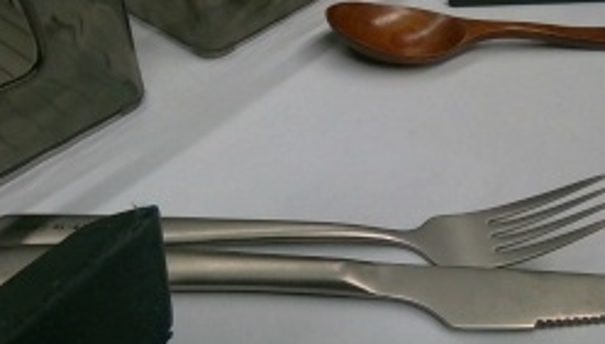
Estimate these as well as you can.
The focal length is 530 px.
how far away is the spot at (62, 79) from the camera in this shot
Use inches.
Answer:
7.5 inches from the camera.
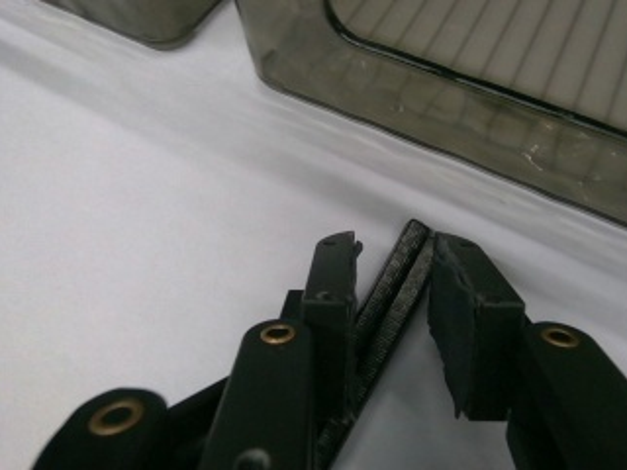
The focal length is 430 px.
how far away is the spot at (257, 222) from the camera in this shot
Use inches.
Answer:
4.8 inches from the camera.
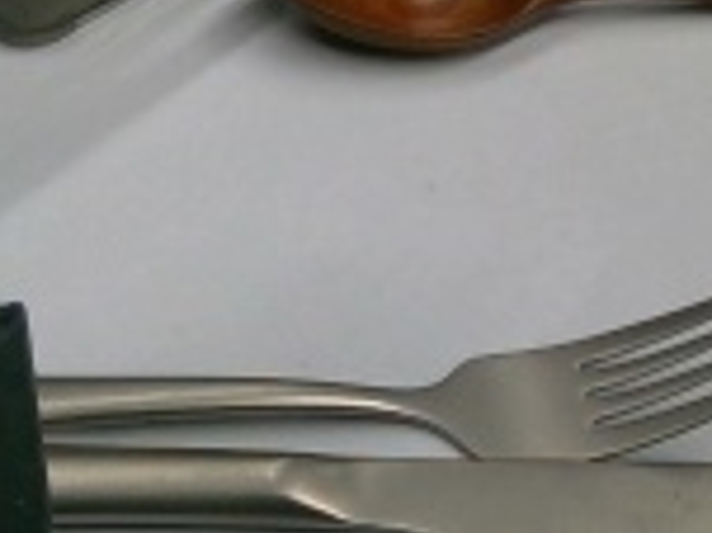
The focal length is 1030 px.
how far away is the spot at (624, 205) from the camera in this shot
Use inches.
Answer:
8.2 inches from the camera.
